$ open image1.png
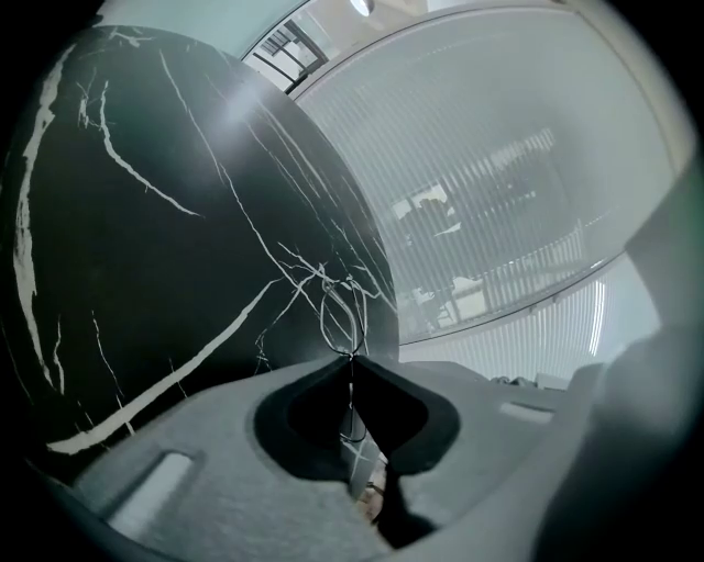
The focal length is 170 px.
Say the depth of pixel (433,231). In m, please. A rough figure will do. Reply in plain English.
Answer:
0.46m.
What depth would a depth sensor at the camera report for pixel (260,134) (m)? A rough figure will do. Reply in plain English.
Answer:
Estimated at 0.17m.
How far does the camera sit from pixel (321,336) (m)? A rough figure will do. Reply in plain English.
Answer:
Depth: 0.15m.
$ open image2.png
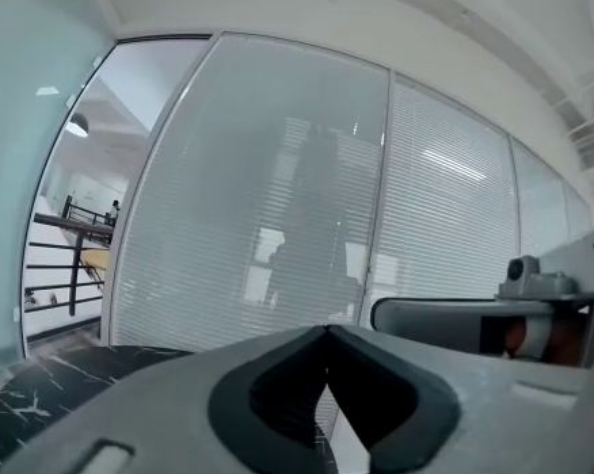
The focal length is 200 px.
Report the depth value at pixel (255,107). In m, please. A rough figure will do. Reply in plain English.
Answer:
Roughly 0.90m from the viewpoint.
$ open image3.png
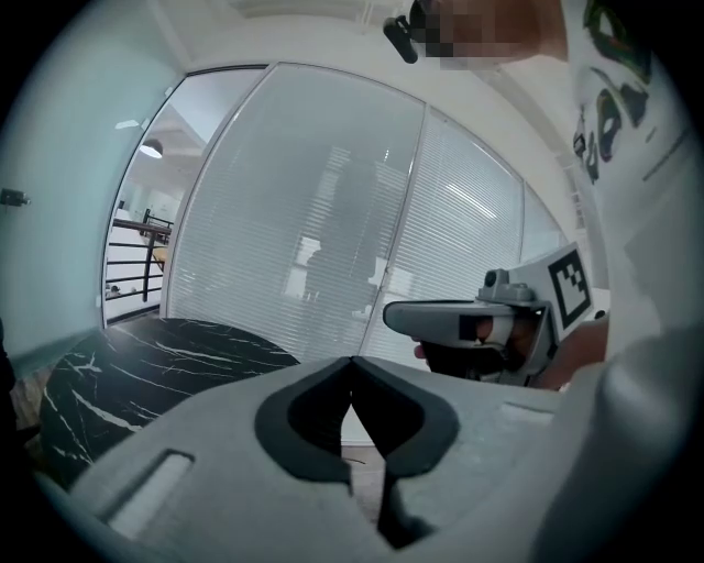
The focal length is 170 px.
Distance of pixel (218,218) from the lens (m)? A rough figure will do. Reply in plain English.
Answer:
I'd estimate 0.65m.
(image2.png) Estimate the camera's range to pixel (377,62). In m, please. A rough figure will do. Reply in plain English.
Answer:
Roughly 0.97m.
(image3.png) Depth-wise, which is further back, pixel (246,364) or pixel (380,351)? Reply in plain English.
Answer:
Pixel (380,351) sits farther back.
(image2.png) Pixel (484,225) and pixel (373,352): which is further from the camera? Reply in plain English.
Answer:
Pixel (484,225), by depth.
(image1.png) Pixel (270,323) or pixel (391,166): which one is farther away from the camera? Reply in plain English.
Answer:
Pixel (391,166).
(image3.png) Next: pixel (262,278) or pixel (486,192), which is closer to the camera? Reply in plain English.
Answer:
The nearer one is pixel (262,278).
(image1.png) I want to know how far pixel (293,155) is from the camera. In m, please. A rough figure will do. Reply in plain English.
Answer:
0.22m, roughly.
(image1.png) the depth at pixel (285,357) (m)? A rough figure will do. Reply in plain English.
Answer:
Pixel (285,357) sits about 0.11m away.
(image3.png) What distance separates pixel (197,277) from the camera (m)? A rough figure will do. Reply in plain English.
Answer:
It's roughly 0.65m from the lens.
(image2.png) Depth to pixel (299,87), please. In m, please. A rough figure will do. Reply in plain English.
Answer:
Approximately 0.93m.
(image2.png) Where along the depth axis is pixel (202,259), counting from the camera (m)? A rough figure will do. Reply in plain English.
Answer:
0.81m or so.
